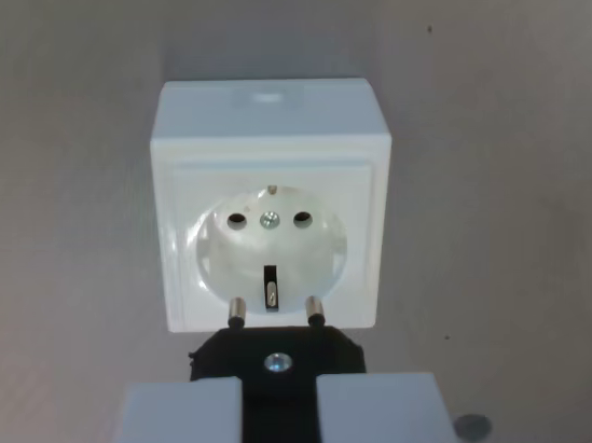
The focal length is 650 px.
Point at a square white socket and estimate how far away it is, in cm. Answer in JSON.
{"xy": [252, 155], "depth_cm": 15.3}
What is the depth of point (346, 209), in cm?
16.1
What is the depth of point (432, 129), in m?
0.208
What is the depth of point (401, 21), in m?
0.191
